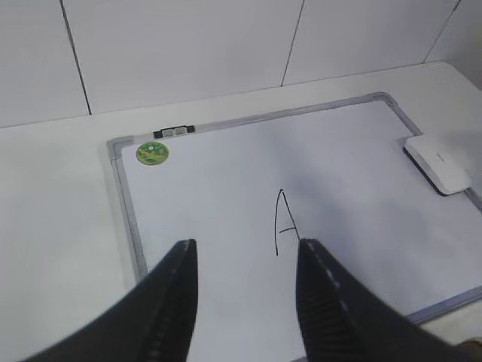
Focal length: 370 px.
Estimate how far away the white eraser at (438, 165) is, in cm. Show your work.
Actual size: about 12.6 cm
Edge pixels: (414, 137), (460, 191)
Size in pixels = sqrt((460 - 414)^2 + (191 - 137)^2) = 71 px
Depth = focal length * actual size / size in pixels = 370 * 12.6 / 71 = 65.7 cm
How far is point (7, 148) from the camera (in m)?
0.615
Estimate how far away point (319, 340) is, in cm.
9.4
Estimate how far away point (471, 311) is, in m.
0.527
